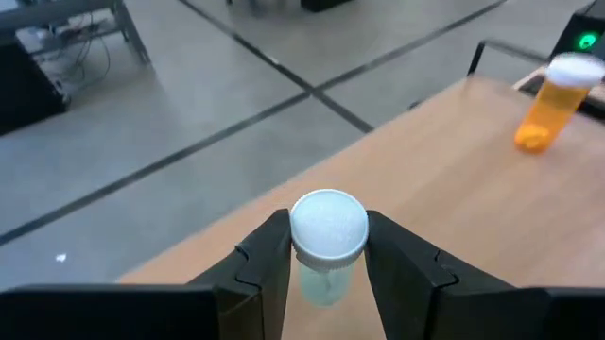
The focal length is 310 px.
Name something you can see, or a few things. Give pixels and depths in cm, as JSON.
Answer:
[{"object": "white cap", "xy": [329, 227], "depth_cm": 10.1}]

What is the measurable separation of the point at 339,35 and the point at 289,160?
1487 mm

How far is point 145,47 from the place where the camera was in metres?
2.534

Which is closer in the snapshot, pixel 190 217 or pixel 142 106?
pixel 190 217

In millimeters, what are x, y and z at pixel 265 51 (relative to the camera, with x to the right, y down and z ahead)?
(-314, -968, 2441)

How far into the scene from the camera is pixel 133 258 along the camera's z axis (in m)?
1.298

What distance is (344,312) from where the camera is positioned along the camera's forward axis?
15.6cm

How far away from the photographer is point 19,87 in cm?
184.9

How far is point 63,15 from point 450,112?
8.135ft

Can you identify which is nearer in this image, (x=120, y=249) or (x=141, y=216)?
(x=120, y=249)

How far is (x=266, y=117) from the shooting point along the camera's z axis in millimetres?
1864

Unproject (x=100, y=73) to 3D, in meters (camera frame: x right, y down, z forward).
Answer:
(-1.505, -0.734, 2.238)

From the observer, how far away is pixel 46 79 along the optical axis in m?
1.913

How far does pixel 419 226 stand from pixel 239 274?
0.488 ft

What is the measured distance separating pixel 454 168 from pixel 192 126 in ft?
6.082

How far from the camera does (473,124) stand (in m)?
0.241

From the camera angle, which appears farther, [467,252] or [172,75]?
[172,75]

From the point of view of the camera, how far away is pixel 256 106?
77.02 inches
